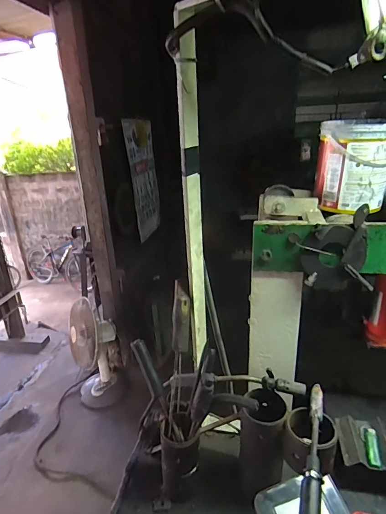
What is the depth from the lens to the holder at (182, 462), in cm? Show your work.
Opposite edges: (179, 412), (181, 501)
Physical span parallel to the image plane ≈ 18.9 cm
Span in the image = sqrt((181 - 179)^2 + (501 - 412)^2) = 89 px
Focal length ≈ 340 px
Depth = focal length * physical span / span in the image = 340 * 18.9 / 89 = 72.2 cm
